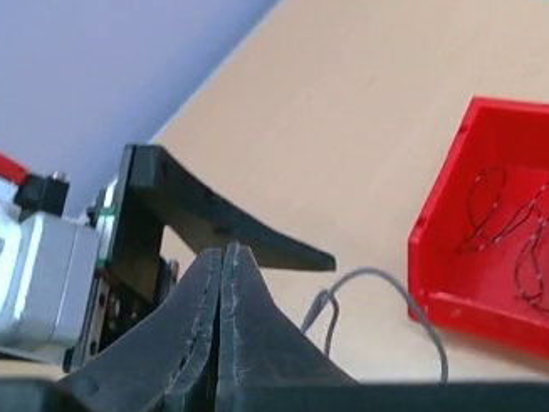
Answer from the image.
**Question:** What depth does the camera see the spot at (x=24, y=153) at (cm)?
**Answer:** approximately 76.4 cm

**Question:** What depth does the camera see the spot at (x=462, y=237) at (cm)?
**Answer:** approximately 53.6 cm

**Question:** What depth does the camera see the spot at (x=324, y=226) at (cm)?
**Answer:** approximately 62.5 cm

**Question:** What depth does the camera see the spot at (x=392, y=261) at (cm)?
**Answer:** approximately 57.5 cm

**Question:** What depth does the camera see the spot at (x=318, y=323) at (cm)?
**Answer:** approximately 57.0 cm

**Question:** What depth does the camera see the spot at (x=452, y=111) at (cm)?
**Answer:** approximately 63.9 cm

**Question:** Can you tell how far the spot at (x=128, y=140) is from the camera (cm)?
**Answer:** approximately 84.9 cm

